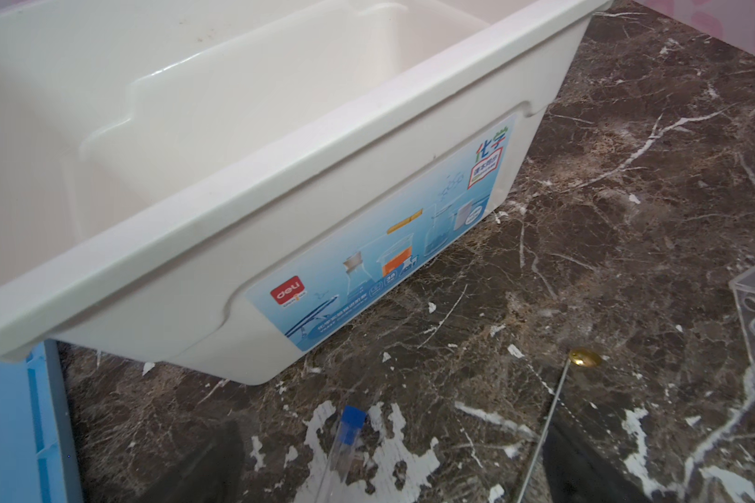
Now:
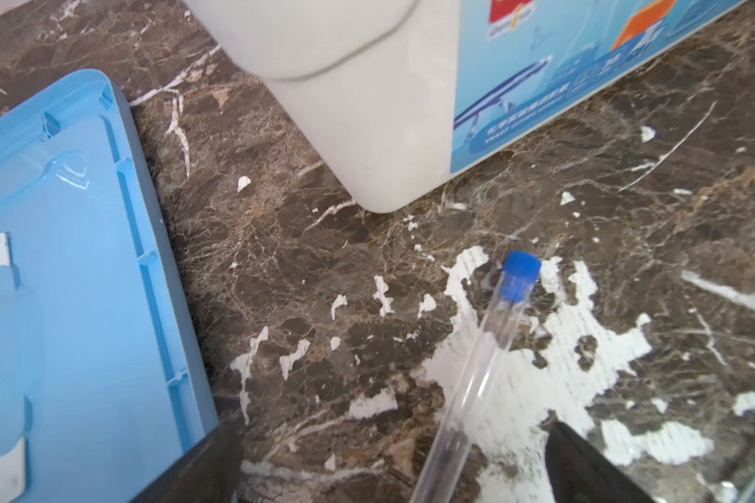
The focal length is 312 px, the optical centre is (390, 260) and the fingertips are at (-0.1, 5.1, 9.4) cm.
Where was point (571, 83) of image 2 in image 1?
[367, 292]
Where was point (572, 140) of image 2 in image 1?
[388, 314]
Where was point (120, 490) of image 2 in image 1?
out of view
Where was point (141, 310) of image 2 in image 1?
out of view
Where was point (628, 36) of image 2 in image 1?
[391, 268]
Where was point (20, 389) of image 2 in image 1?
out of view
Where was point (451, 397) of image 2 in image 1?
out of view
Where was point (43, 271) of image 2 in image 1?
out of view
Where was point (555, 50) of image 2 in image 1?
[338, 292]
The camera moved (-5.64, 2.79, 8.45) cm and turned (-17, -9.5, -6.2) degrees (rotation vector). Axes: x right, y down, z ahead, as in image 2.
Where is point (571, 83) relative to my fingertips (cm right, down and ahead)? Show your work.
Same point in image 1: (367, 292)
Lens distortion: small
With the camera's turn undone = (367, 292) rotated by (17, 9.5, 6.2) degrees = (421, 199)
Parallax in x = 421 - 571 = -150 px
Pixels from centre = 421 - 390 = 31 px
Depth = (focal length * move right - pixels from centre * move ahead) / parallax = (312 * (-5.64) - 31 * 8.45) / (-150) = (-1759.68 - 261.95) / (-150) = -2021.63 / (-150) = 13.5 cm
Right of the camera: about 7.9 cm
Down from the camera: about -7.2 cm
Offset = (right, down, depth) - fingertips = (7.9, -7.2, 13.5) - (-0.1, 5.1, 9.4) = (8.0, -12.3, 4.1) cm
Between the fingers? no
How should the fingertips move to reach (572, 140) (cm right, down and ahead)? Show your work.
Same point in image 1: (388, 314)
Lens distortion: small
With the camera's turn undone = (388, 314) rotated by (17, 9.5, 6.2) degrees = (439, 223)
Parallax in x = 439 - 572 = -133 px
Pixels from centre = 439 - 390 = 49 px
Depth = (focal length * move right - pixels from centre * move ahead) / parallax = (312 * (-5.64) - 49 * 8.45) / (-133) = (-1759.68 - 414.05) / (-133) = -2173.73 / (-133) = 16.3 cm
Right of the camera: about 9.6 cm
Down from the camera: about -5.9 cm
Offset = (right, down, depth) - fingertips = (9.6, -5.9, 16.3) - (-0.1, 5.1, 9.4) = (9.7, -11.0, 6.9) cm
Between the fingers? no
